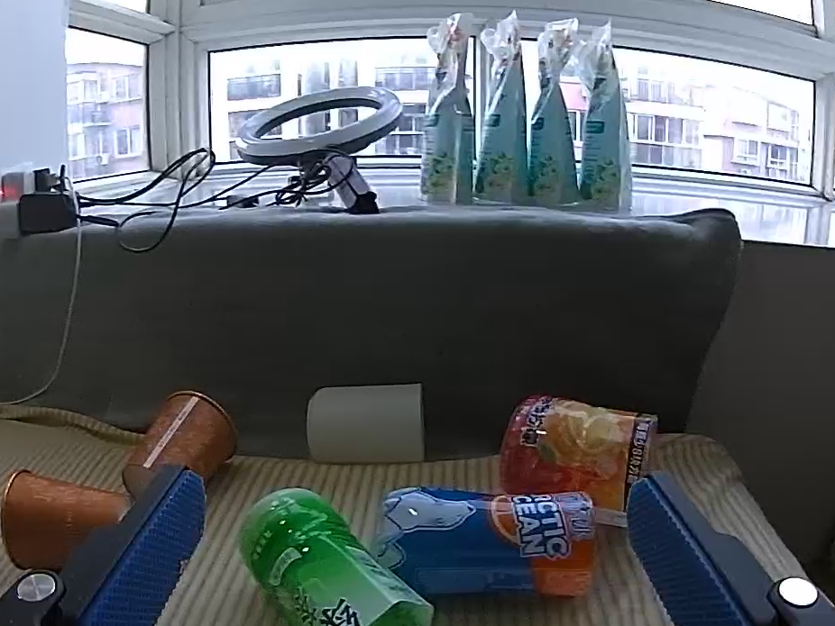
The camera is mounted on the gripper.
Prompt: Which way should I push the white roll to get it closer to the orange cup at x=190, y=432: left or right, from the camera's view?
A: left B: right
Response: A

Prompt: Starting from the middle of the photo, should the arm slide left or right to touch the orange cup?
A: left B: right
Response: A

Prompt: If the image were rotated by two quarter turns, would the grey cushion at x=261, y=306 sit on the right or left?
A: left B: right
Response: B

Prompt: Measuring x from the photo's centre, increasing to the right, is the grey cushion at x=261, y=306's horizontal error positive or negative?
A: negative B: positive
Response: A

